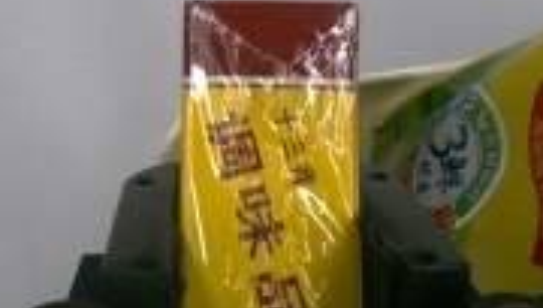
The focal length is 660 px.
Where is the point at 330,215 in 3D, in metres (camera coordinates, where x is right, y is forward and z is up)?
(0.008, 0.090, -0.008)

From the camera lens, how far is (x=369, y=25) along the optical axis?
0.265m

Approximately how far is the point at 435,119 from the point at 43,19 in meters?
0.147

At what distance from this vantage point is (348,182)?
0.298 feet

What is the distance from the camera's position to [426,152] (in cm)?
18.2

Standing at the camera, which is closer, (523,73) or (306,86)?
(306,86)

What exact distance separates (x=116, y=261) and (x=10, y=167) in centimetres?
17.5

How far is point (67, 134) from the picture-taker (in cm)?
23.8

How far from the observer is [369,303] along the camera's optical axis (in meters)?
0.085

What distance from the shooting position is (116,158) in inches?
9.48

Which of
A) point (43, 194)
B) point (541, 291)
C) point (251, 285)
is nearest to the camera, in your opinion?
point (251, 285)

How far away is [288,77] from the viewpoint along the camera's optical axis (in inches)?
3.60

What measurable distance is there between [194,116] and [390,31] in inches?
7.50

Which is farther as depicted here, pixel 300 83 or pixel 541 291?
pixel 541 291

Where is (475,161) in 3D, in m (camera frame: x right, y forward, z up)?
(0.048, 0.162, -0.002)

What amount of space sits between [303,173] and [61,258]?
0.169 m

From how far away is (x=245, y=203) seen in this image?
8.9cm
